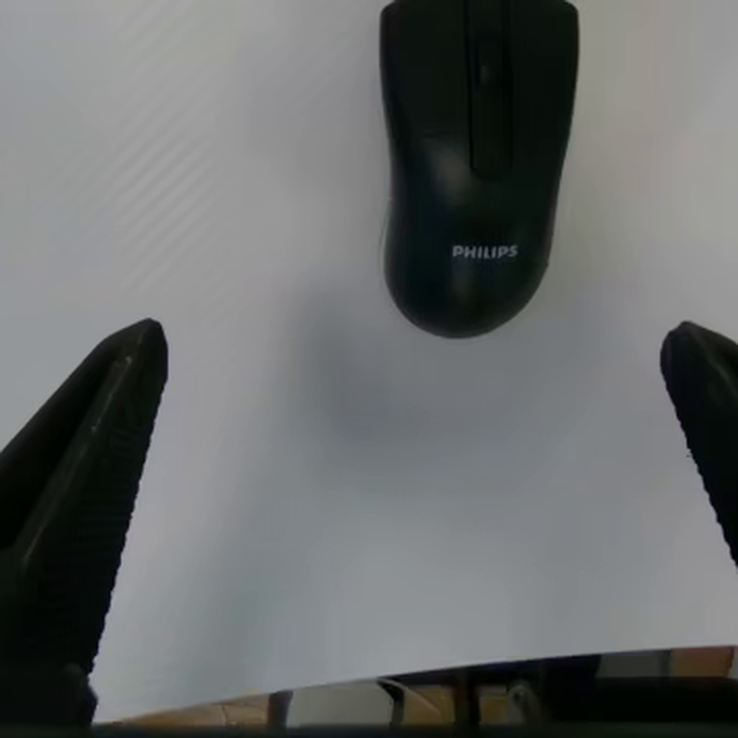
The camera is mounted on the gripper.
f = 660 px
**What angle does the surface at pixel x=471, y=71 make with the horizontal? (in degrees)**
about 13 degrees

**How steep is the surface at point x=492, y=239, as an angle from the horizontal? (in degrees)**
about 8 degrees

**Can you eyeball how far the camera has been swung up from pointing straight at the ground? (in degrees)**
about 21 degrees

